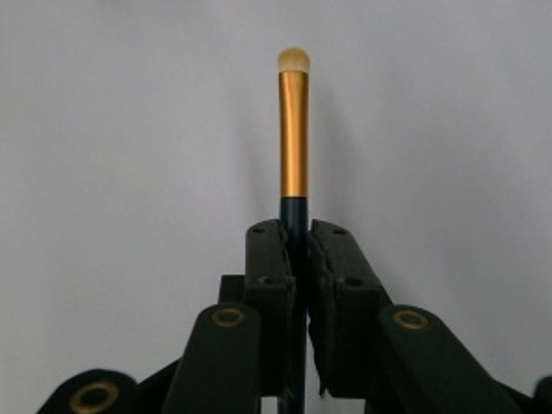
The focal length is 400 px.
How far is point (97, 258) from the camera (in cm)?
14.3
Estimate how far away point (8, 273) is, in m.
0.145
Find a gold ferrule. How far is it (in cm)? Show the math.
Location: (294, 78)
Edges: (293, 71), (293, 195)
Span in pixels = 195 - 71 = 124 px
Physical span ≈ 2.9 cm
Distance = focal length * physical span / span in pixels = 400 * 2.9 / 124 = 9.4 cm
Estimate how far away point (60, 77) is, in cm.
16.6
